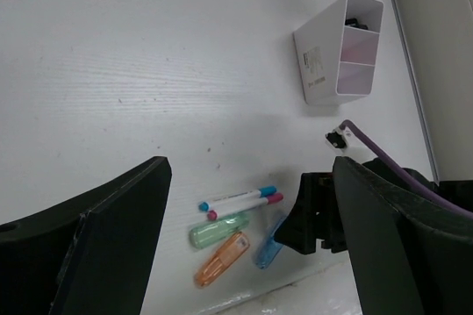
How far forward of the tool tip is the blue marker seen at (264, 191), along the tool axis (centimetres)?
15.9cm
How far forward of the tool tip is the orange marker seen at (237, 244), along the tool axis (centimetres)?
8.1cm
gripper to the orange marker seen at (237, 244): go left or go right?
left
